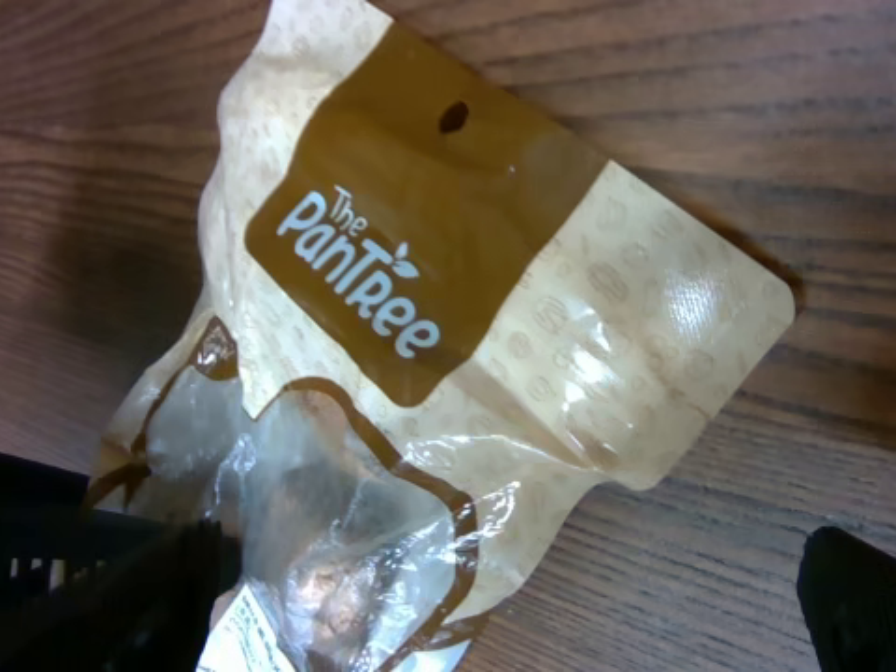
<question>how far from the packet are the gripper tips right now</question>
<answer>The Euclidean distance from the gripper fingertips to the packet is 5.3 cm.</answer>
